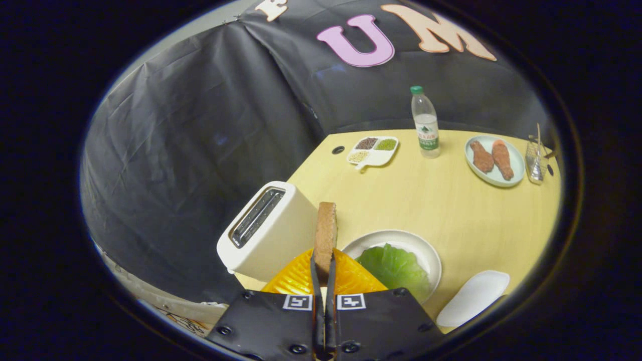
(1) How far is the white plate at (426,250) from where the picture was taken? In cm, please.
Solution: 23.3
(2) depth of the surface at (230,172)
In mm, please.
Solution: 729
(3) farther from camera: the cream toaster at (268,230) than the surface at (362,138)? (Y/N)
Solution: N
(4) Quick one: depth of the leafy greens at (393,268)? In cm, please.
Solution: 23.7
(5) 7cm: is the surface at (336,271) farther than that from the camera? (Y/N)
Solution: Y
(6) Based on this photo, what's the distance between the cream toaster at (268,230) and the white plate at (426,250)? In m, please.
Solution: 0.279
